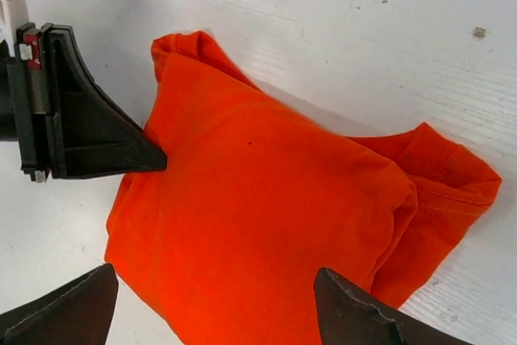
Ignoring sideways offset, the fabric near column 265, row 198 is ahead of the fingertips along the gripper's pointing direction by 4 inches.
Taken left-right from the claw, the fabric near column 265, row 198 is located 1 inch right.
